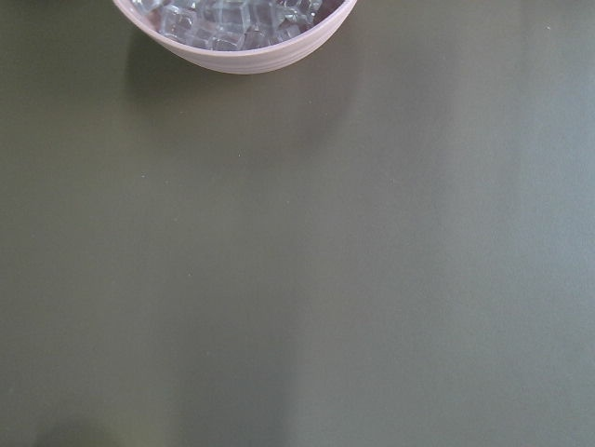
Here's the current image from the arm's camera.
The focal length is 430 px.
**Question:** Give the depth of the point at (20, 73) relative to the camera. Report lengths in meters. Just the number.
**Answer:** 0.380

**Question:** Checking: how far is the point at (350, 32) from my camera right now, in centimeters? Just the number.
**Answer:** 37.2

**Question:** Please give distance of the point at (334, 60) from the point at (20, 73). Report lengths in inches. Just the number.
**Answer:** 10.9

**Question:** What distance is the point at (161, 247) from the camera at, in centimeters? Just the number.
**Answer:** 35.8

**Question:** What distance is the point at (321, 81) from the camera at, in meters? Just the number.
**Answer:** 0.368

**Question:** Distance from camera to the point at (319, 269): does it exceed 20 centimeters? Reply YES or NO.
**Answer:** YES

